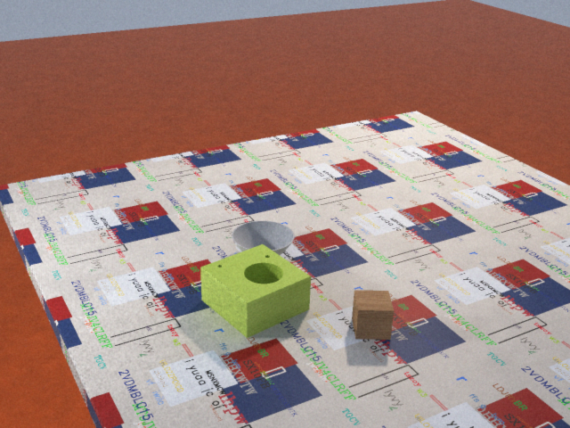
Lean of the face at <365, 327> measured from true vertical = 0 degrees
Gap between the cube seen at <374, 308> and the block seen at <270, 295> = 53 mm
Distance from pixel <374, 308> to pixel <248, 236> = 250 mm
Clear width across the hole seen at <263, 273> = 47 mm
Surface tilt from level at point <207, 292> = 90 degrees
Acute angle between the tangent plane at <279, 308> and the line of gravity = 0 degrees
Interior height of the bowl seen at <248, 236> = 31 mm
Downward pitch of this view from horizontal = 28 degrees
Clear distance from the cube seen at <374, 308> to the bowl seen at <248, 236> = 135 mm
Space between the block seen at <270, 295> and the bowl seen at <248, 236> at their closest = 6 mm
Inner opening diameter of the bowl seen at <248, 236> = 81 mm
